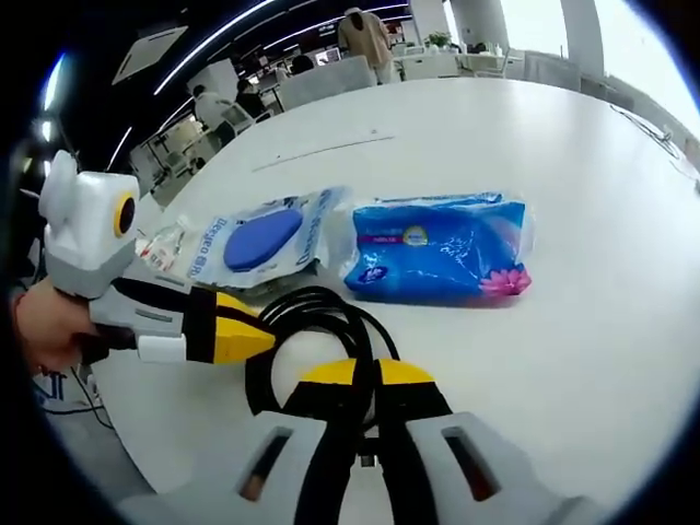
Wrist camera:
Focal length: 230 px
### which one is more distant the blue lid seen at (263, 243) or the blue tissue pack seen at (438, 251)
the blue lid

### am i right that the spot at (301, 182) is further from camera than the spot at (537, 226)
yes

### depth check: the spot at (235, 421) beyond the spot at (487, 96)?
no

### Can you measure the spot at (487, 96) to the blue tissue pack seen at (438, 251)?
54.4 centimetres

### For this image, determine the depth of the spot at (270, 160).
42.7 centimetres

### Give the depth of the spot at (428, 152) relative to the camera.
27.9 centimetres

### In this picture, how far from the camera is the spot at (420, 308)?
15.0 centimetres

